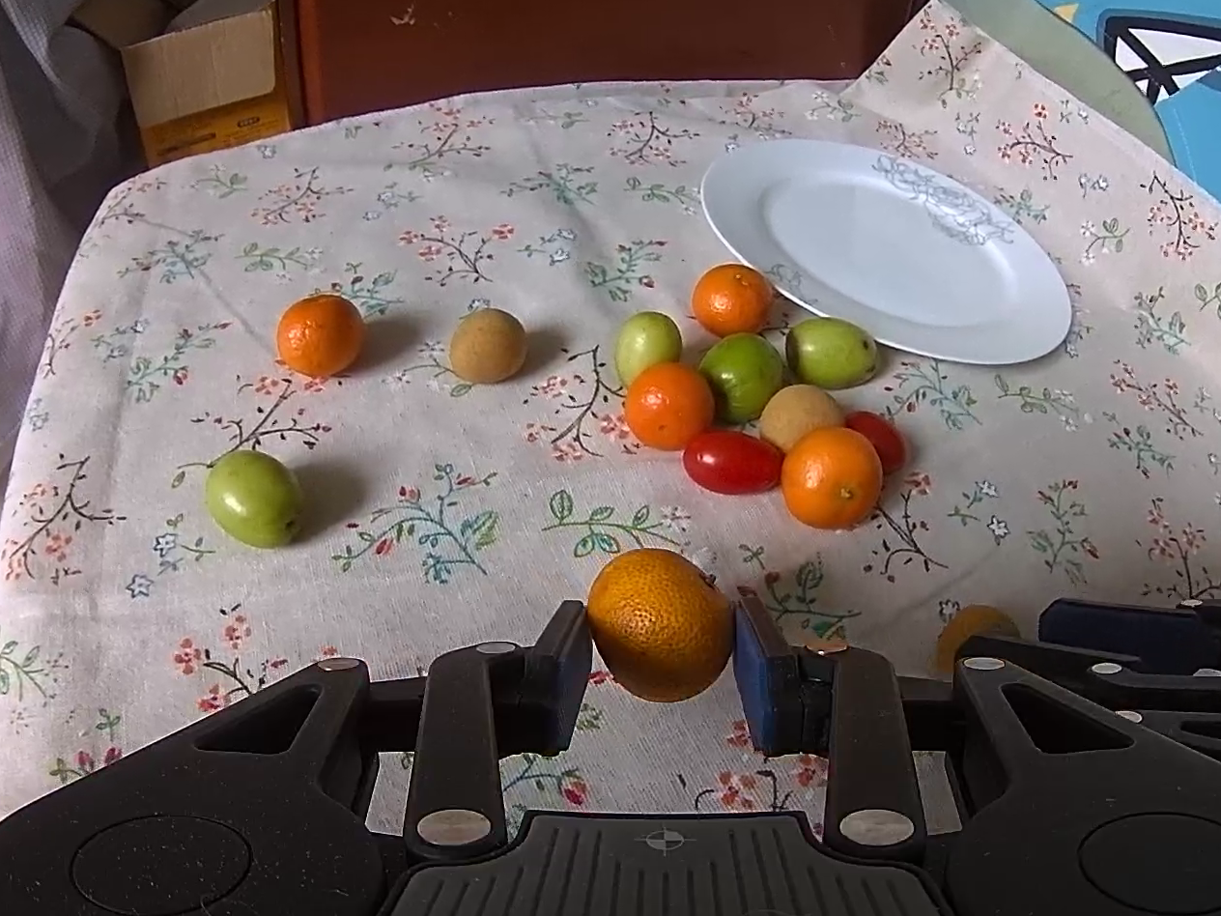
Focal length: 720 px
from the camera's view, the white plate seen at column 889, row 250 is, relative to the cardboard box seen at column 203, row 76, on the right.
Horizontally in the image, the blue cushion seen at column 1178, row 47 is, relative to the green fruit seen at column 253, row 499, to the right.
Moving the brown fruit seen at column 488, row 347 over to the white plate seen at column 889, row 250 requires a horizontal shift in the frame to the right.
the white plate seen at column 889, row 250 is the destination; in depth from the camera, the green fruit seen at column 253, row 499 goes farther
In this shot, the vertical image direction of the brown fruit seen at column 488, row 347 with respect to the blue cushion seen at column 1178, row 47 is down.
